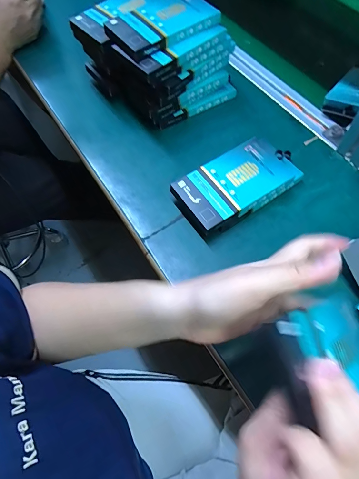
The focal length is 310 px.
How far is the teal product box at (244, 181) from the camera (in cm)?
39.3
